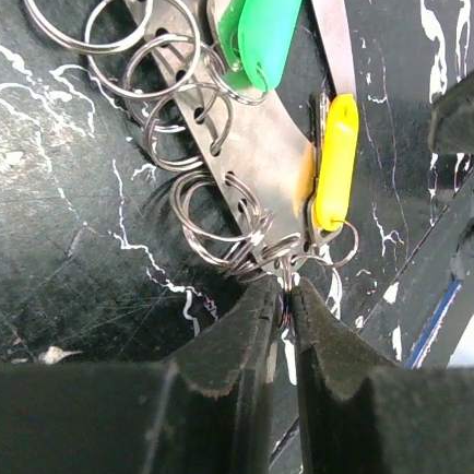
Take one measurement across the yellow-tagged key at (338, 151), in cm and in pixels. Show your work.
Real span ≈ 4.9 cm
Edges: (328, 231), (346, 94)
Span in pixels = √((346 - 328)² + (231 - 94)²) = 138 px
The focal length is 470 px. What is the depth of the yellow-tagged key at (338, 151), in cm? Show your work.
Distance = focal length · real span / span in pixels = 470 · 4.9 / 138 = 16.7 cm
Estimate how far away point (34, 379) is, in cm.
3.3
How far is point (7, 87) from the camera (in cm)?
8.5
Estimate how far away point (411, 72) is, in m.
0.216
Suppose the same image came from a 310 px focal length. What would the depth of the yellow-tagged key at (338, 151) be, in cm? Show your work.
Distance = focal length · real span / span in pixels = 310 · 4.9 / 138 = 11.0 cm
